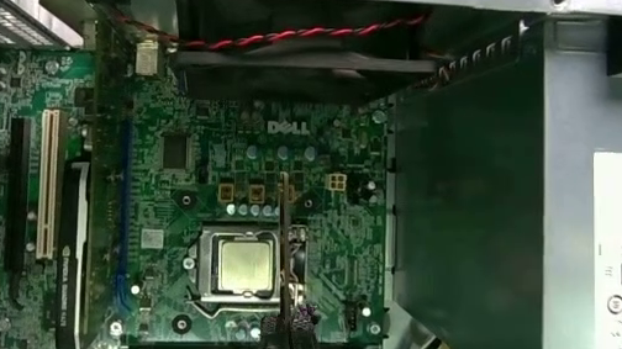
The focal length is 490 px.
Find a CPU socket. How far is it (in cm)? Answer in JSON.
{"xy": [237, 265], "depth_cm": 29.5}
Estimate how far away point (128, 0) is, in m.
0.163
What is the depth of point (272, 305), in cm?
29.5
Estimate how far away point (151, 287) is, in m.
0.296
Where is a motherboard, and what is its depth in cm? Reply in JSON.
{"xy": [132, 226], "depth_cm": 29.7}
